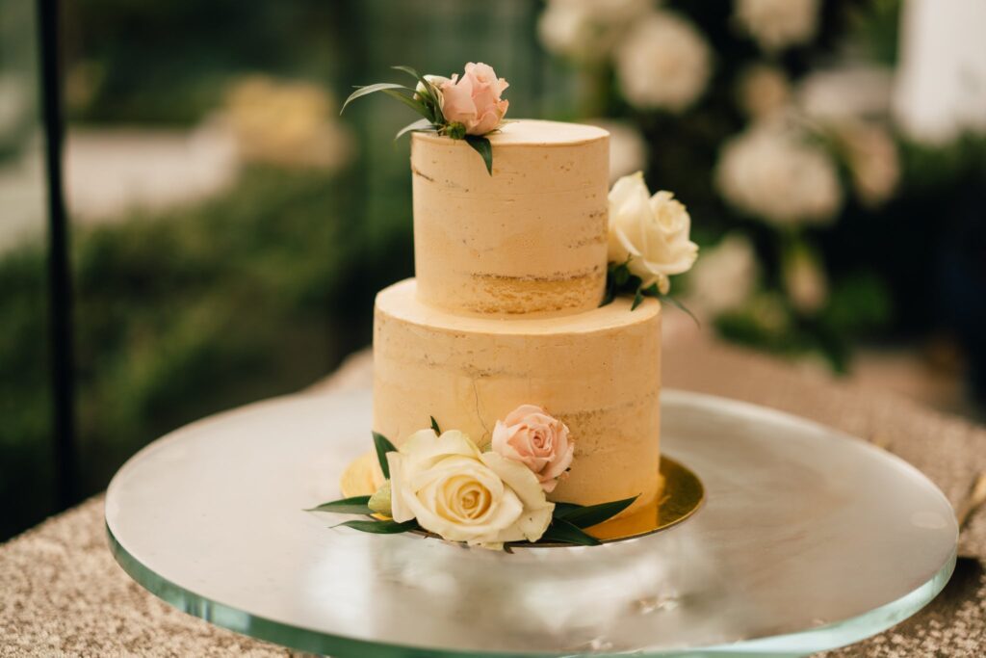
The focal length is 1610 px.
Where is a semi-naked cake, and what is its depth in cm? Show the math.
Pixel: (521, 310)
Opposite edges: (461, 141), (588, 502)
Size in pixels = √((588 − 461)² + (502 − 141)²) = 383 px
Physical size ≈ 21.0 cm
Distance from the camera = focal length × physical size ÷ size in pixels = 1610 × 21.0 ÷ 383 = 88.3 cm
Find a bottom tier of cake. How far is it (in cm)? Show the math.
Pixel: (529, 372)
Opposite edges: (375, 344), (659, 417)
Size in pixels = √((659 − 375)² + (417 − 344)²) = 293 px
Physical size ≈ 16.0 cm
Distance from the camera = focal length × physical size ÷ size in pixels = 1610 × 16.0 ÷ 293 = 87.9 cm
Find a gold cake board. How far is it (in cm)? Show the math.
Pixel: (620, 528)
Opposite edges: (342, 481), (697, 507)
Size in pixels = √((697 − 342)² + (507 − 481)²) = 356 px
Physical size ≈ 20.2 cm
Distance from the camera = focal length × physical size ÷ size in pixels = 1610 × 20.2 ÷ 356 = 91.4 cm
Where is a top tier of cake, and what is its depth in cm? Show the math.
Pixel: (511, 220)
Opposite edges: (415, 261), (607, 178)
Size in pixels = √((607 − 415)² + (261 − 178)²) = 209 px
Physical size ≈ 11.4 cm
Distance from the camera = focal length × physical size ÷ size in pixels = 1610 × 11.4 ÷ 209 = 87.8 cm
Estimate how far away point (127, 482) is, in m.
0.906
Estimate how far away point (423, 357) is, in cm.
88.0
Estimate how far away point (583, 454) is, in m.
0.885
